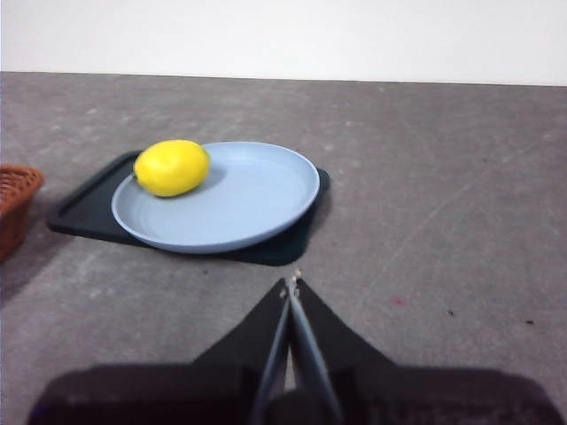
the flat black tray camera depth (m): 0.417
the lemon camera depth (m): 0.391
the light blue plate camera depth (m): 0.400
the lemon width across (m): 0.074
